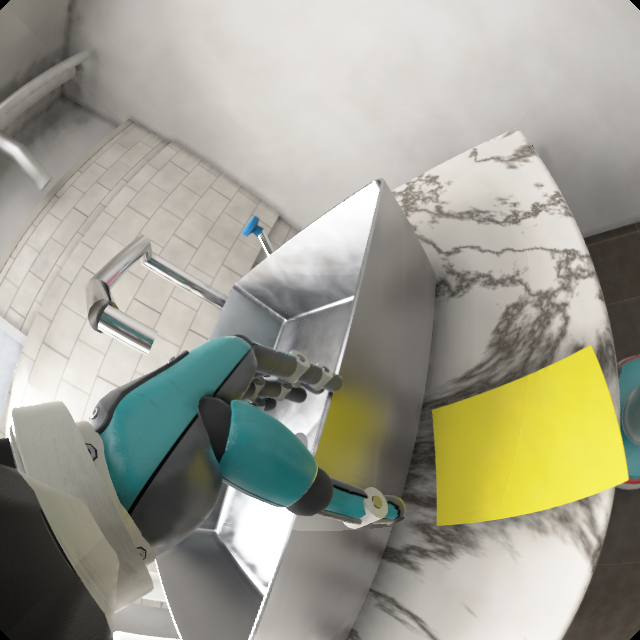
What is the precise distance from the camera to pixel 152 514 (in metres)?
0.031

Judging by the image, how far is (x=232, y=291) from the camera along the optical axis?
507 mm

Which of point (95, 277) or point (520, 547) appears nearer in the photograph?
point (520, 547)

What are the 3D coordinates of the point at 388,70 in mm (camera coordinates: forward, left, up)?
(540, -206, 749)

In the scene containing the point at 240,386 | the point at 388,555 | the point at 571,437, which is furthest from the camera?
the point at 388,555

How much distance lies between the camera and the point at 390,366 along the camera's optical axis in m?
0.186

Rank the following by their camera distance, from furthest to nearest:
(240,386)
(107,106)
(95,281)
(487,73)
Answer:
(107,106) → (487,73) → (95,281) → (240,386)

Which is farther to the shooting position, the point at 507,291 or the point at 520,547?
the point at 507,291

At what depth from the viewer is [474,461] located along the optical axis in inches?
5.53

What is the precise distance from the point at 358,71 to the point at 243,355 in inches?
36.50

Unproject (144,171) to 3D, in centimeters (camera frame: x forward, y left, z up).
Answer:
(84.4, 74.2, 62.8)

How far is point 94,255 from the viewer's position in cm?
70.3

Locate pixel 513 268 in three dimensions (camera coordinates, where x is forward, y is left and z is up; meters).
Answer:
(0.212, -0.189, 0.050)

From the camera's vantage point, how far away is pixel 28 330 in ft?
1.718

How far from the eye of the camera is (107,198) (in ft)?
2.487

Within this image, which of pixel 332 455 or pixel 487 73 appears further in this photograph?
pixel 487 73

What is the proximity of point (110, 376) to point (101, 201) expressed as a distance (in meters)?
0.680

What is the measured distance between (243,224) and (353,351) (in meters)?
1.120

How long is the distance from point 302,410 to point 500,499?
0.930 ft

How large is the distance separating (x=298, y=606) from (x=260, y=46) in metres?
1.154

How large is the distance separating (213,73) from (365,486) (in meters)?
1.184

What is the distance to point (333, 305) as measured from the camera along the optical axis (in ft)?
1.411

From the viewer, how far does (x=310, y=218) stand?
124.2 cm
